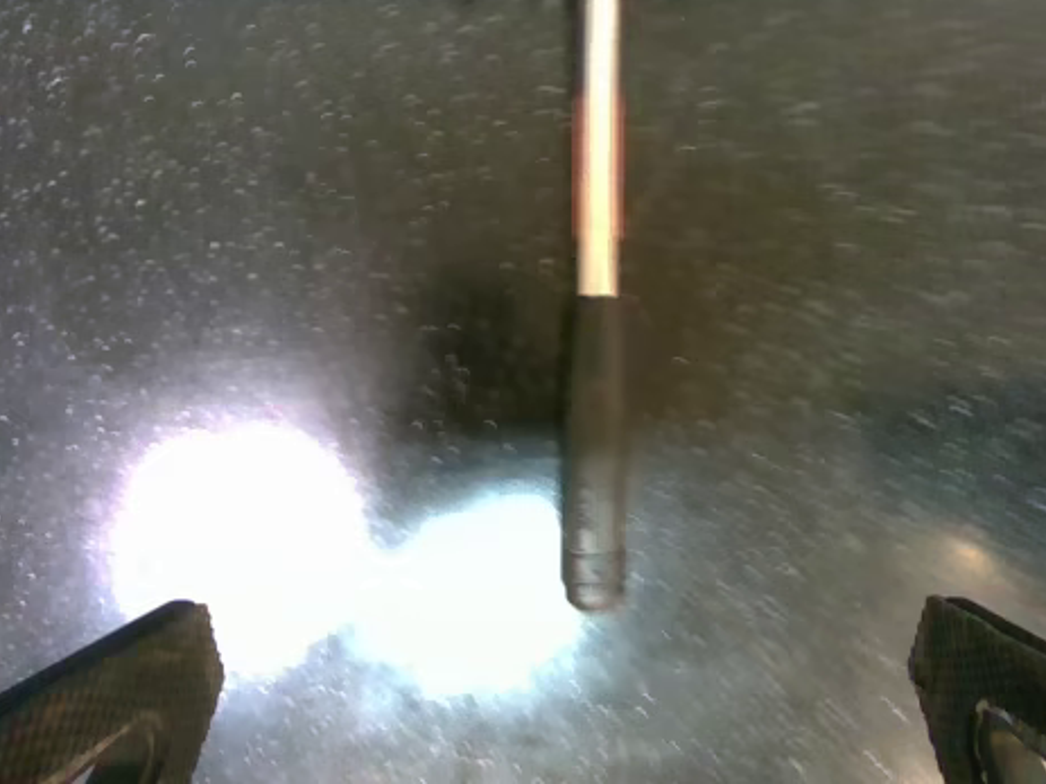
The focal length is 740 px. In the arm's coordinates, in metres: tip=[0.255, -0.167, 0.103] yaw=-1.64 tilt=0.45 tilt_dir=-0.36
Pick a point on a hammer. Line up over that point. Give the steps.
Hammer: at (590, 401)
Spot straight below the gripper: (521, 473)
Offset right in the image ~ 0.017 m
Offset up in the image ~ 0.020 m
Image right, in the arm's axes = (cos(yaw), sin(yaw)) = (cos(-1.64), sin(-1.64)) = (-0.069, -0.998)
Image up, in the arm's axes = (-sin(yaw), cos(yaw)) = (0.998, -0.069)
Move = offset right * image right + offset up * image up = 0.017 * (-0.069, -0.998) + 0.020 * (0.998, -0.069) = (0.019, -0.018) m
Target = tip + move = (0.255, -0.167) + (0.019, -0.018) = (0.274, -0.185) m
Distance to move = sqrt(0.019**2 + (-0.018)**2) = 0.026 m
Already lined up (within 0.02 m)? 0.026 >= 0.02, so no
